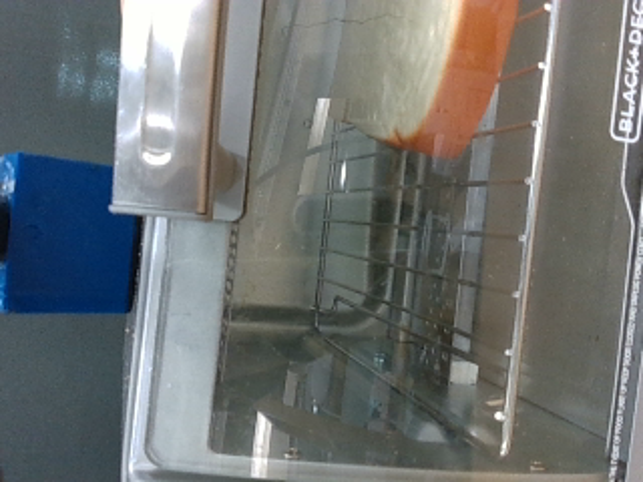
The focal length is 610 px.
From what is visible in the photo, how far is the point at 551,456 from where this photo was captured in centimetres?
20.9

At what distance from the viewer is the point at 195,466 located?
181 millimetres

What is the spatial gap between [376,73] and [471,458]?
0.524 ft

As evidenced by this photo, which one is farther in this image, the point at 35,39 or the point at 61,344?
the point at 61,344

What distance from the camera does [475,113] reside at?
22.2 centimetres

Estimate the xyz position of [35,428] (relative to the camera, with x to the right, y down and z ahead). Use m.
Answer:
(-0.283, 0.180, 0.590)

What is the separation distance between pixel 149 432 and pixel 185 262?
0.05m

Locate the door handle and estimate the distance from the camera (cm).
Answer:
(177, 101), 12.8 cm

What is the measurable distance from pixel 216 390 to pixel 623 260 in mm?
146

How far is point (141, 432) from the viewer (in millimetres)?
182

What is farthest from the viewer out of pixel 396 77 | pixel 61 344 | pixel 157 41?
pixel 61 344

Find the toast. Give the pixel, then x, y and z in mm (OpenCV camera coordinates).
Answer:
[414,61], at (31, -67, 232)

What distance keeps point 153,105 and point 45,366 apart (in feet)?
1.73

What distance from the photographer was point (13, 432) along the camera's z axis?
1.924 feet

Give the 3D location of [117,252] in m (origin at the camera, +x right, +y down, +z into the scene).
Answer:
(-0.071, 0.004, 0.204)

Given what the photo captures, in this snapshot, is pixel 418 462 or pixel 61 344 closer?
pixel 418 462

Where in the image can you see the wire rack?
[402,262]

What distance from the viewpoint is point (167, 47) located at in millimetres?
126

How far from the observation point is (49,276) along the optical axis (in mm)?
193

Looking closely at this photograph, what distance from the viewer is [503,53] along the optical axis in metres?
0.21
